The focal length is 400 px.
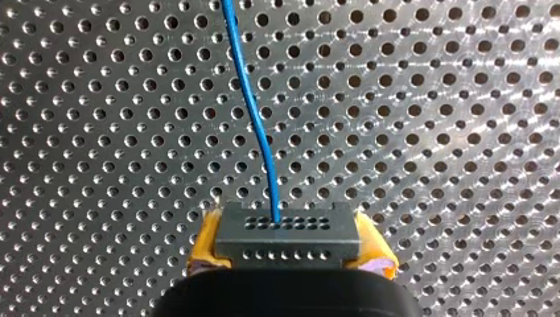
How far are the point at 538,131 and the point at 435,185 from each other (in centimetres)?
7.4

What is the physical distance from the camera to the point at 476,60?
10.02 inches

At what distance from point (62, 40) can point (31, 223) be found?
0.15 metres

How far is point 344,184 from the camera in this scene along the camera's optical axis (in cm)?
28.8

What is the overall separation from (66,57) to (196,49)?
0.10m

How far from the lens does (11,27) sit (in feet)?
0.89

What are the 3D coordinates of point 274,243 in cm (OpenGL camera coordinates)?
(-0.2, -2.1, -11.1)

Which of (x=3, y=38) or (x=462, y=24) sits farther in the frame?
(x=3, y=38)

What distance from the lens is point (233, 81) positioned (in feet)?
0.90

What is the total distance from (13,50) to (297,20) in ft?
0.65

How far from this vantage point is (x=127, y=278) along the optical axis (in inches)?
12.98

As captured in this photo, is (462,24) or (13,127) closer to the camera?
(462,24)

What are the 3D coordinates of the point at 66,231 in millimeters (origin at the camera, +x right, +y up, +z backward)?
(-172, -50, -320)

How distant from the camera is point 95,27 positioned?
10.55 inches

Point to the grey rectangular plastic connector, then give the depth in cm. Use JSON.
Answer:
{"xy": [287, 237], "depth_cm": 11.1}

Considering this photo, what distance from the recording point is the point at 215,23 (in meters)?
0.26

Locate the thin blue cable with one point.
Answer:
(255,111)

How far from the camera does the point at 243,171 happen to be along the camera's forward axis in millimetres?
292

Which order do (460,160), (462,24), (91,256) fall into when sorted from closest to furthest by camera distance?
(462,24) → (460,160) → (91,256)
